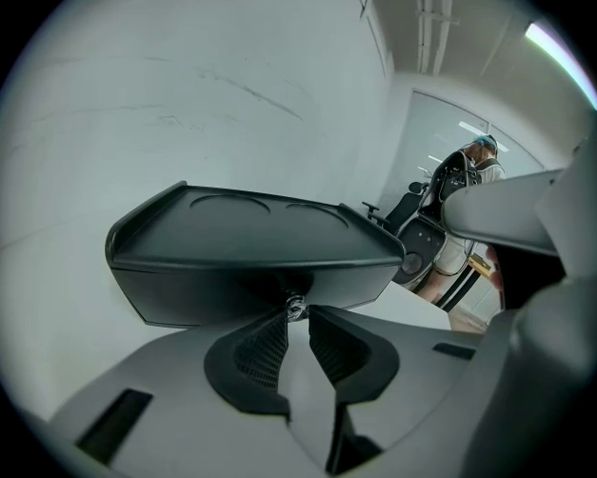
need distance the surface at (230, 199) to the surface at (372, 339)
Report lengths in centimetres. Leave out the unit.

16.6

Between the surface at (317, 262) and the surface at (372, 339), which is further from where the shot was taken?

surface at (317, 262)

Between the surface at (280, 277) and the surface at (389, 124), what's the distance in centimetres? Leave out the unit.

229.8

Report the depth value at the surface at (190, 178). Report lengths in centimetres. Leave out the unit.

28.9

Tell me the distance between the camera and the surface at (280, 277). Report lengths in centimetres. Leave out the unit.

9.7

